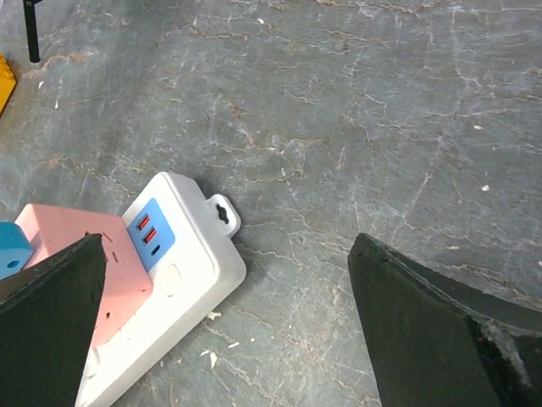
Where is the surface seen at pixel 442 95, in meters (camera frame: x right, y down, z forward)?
(0.076, -0.048, 0.194)

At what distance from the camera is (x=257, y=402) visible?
0.728 feet

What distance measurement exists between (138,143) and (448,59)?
0.211 m

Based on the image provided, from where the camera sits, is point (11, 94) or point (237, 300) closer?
point (237, 300)

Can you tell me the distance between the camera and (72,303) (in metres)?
0.113

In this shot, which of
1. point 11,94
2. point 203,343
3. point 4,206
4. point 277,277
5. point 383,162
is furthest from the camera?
point 11,94

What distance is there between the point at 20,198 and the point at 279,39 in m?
0.307

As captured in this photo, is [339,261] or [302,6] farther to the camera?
[302,6]

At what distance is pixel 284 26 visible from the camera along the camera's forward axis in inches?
9.74

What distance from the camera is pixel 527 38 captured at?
179 mm

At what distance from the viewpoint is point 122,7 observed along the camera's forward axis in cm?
34.4

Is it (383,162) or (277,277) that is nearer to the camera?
(383,162)

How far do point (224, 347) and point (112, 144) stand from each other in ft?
0.598

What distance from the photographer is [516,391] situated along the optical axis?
67 mm

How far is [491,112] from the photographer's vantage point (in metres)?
0.183

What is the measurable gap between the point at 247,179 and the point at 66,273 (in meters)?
0.147

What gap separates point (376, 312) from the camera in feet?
0.412

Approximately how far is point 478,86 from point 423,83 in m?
0.023

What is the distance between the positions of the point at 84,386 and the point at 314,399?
0.145m

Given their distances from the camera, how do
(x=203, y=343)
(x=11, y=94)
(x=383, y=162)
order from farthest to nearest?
1. (x=11, y=94)
2. (x=203, y=343)
3. (x=383, y=162)

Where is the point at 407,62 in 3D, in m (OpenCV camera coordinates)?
(0.064, -0.067, 0.205)

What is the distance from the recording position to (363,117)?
8.38 inches

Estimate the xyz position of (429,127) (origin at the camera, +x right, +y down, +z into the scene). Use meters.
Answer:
(0.070, -0.034, 0.195)
